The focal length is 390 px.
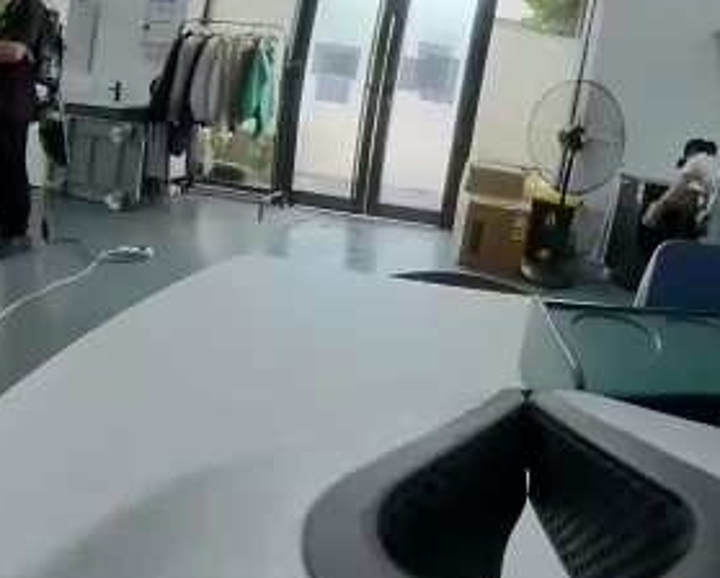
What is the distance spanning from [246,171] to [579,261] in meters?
3.22

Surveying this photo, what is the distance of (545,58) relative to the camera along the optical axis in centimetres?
279.5

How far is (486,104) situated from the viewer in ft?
10.15

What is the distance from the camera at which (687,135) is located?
2.48 m

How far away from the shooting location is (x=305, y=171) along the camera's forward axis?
144.77 inches

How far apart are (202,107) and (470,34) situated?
2.33 metres

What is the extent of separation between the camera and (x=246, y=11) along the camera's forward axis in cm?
320.1

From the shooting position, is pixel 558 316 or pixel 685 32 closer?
pixel 558 316

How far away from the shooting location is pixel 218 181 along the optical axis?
3.99 m

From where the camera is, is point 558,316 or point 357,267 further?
point 357,267

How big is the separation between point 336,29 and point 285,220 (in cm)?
173.0

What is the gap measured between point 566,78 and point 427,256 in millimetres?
2110

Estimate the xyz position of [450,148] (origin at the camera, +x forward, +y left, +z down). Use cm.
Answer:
(332.1, -76.2, -126.4)

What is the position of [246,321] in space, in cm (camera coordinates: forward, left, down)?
(45.2, 12.2, 3.6)

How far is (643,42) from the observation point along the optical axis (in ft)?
7.47

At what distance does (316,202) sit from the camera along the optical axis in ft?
12.37

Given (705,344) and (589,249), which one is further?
(589,249)

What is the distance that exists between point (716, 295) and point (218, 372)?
88.7 centimetres

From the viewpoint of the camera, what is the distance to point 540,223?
2893mm

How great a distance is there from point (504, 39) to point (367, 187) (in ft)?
6.10

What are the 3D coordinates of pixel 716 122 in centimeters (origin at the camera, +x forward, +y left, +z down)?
(233.7, -321.9, -146.7)
